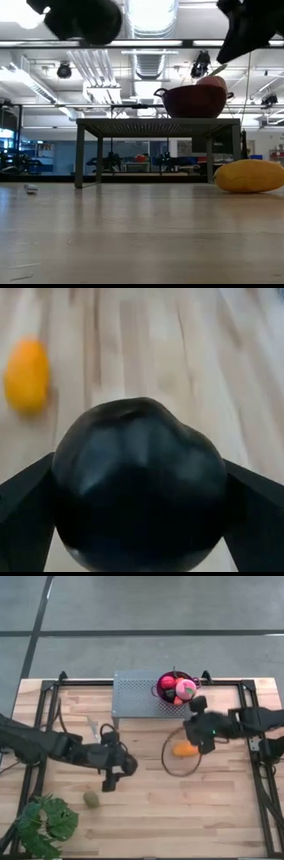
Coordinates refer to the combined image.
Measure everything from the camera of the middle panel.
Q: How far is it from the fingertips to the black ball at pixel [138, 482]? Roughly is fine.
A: 0.04 m
